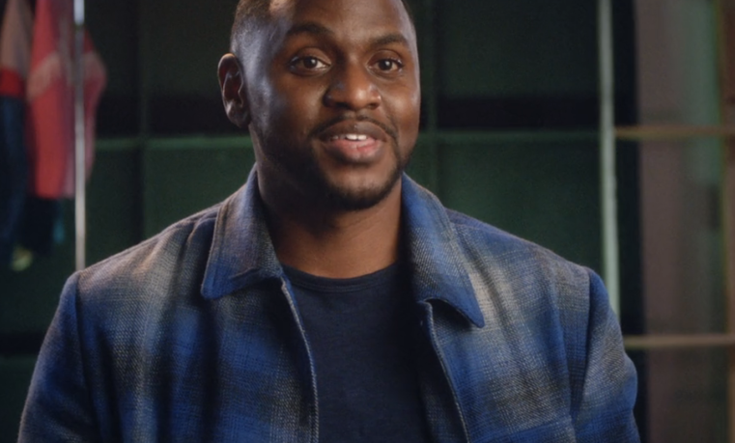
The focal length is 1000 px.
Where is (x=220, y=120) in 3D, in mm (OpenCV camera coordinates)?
(-498, -344, 3388)

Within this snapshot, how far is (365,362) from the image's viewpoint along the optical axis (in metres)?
1.14

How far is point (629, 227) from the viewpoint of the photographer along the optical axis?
3.33 meters

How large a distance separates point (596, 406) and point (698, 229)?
2.25 meters

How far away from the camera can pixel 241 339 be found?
115cm

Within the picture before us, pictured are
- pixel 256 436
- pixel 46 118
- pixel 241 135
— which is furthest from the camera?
pixel 241 135

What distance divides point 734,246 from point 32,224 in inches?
84.2

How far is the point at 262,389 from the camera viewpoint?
44.3 inches

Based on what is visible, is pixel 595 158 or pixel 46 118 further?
pixel 595 158

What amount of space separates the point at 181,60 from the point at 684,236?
1.76 m

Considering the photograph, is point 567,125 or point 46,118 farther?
point 567,125

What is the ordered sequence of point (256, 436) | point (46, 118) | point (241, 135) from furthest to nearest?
point (241, 135), point (46, 118), point (256, 436)

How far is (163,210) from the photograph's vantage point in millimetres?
3362

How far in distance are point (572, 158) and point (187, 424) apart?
2.53 metres

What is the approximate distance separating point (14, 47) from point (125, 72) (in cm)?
58

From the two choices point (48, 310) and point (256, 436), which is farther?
point (48, 310)

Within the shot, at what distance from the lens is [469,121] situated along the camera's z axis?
3447 millimetres

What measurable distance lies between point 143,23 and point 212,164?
0.53 meters

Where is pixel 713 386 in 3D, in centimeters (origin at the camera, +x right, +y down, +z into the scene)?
(112, 53, 330)

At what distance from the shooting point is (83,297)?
1.16 meters

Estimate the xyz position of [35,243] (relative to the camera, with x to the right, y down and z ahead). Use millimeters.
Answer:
(-966, 65, 2896)

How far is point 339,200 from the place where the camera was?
1109mm

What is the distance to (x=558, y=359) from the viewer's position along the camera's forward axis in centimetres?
118
